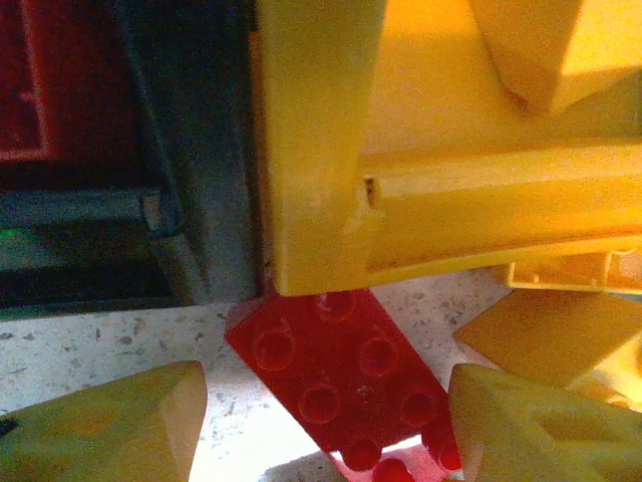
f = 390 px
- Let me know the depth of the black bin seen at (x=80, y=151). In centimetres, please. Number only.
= 5.7
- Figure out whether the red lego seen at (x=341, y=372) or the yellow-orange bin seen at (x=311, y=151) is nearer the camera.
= yellow-orange bin
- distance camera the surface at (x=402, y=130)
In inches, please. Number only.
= 3.9
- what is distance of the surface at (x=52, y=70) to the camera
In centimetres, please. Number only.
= 5.1
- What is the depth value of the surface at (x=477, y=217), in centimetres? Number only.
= 6.5
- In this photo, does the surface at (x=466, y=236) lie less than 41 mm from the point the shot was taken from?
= nope
